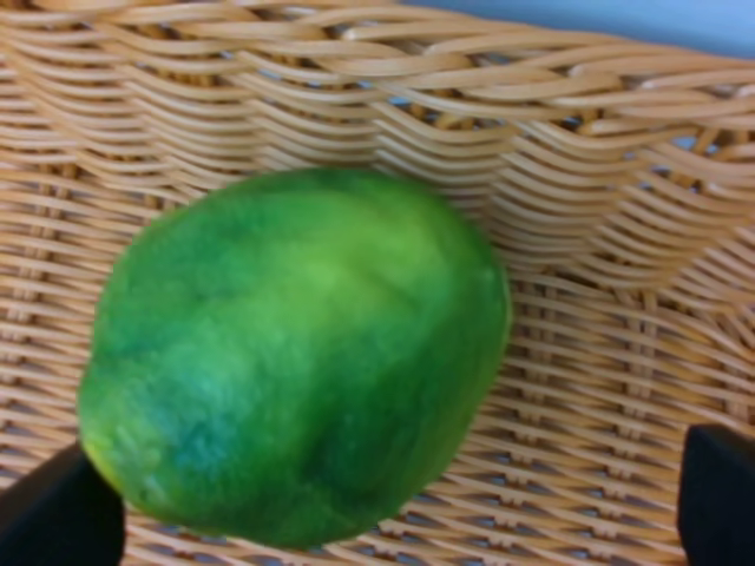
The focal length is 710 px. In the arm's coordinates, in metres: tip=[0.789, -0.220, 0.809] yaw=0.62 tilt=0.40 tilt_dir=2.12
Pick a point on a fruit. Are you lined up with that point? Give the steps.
Fruit: pixel (295, 353)
Going straight down, the gripper lands at: (404, 470)
Offset right in the image ~ -0.016 m
Offset up in the image ~ 0.021 m
Image right, in the arm's axes = (cos(yaw), sin(yaw)) = (cos(0.62), sin(0.62)) = (0.814, 0.581)
Image up, in the arm's axes = (-sin(yaw), cos(yaw)) = (-0.581, 0.814)
Move = offset right * image right + offset up * image up = -0.016 * (0.814, 0.581) + 0.021 * (-0.581, 0.814) = (-0.025, 0.008) m
Target = tip + move = (0.789, -0.220) + (-0.025, 0.008) = (0.764, -0.212) m
Distance to move = sqrt((-0.025)**2 + 0.008**2) = 0.026 m
Lined up (within 0.02 m)? 0.026 >= 0.02, so no
